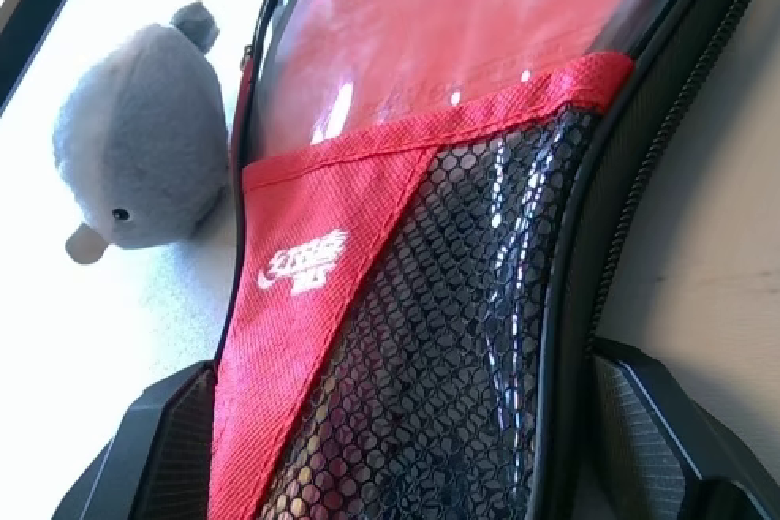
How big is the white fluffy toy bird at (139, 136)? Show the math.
True size ≈ 7.4 cm
Endpoints: (129, 36), (151, 246)
Apparent size = √((151 − 129)² + (246 − 36)²) = 211 px
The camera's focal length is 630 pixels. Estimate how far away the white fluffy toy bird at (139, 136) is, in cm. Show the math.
Depth = focal length × true size ÷ apparent size = 630 × 7.4 ÷ 211 = 22.1 cm
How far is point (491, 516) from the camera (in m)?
0.11
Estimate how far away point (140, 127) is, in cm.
21.2
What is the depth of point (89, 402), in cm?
26.4
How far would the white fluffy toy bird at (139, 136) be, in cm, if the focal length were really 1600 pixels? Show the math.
Depth = focal length × true size ÷ apparent size = 1600 × 7.4 ÷ 211 = 56.1 cm
